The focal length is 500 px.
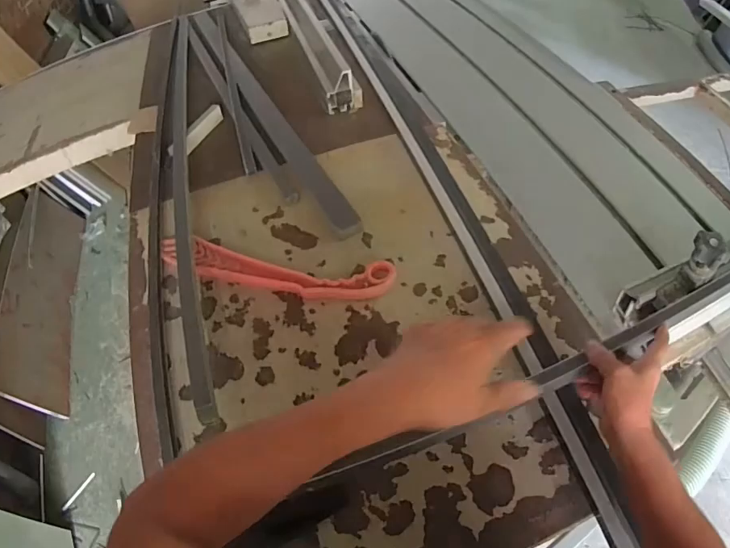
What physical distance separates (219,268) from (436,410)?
46.3 centimetres

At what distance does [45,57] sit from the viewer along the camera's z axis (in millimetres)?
2272

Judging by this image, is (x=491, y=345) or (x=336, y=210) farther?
(x=336, y=210)

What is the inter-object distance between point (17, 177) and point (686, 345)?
144.0 centimetres

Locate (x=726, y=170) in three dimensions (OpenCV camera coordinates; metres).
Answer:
(1.934, -0.544, 2.109)

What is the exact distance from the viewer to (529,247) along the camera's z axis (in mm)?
695

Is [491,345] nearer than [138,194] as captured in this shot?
Yes

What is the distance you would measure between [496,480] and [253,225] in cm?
51.9

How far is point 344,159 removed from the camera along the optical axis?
83.5cm

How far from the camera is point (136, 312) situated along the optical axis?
2.213 ft

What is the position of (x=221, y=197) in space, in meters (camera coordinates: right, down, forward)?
(-0.249, -0.129, 0.823)

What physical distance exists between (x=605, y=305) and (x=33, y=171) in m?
1.273

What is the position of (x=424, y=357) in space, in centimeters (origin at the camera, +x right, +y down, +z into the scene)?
(4.3, 6.1, 35.6)

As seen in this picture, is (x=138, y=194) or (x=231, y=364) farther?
(x=138, y=194)

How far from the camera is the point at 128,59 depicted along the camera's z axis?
1.307 metres

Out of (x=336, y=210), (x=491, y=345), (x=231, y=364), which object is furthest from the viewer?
(x=336, y=210)

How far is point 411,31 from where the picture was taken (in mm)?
1174

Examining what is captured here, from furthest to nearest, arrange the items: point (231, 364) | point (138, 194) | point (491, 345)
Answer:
point (138, 194), point (231, 364), point (491, 345)

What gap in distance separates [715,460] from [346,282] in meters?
1.351

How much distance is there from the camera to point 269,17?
1245 mm

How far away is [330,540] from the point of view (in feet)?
1.551

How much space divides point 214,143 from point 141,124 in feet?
0.893

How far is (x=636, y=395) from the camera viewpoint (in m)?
0.404
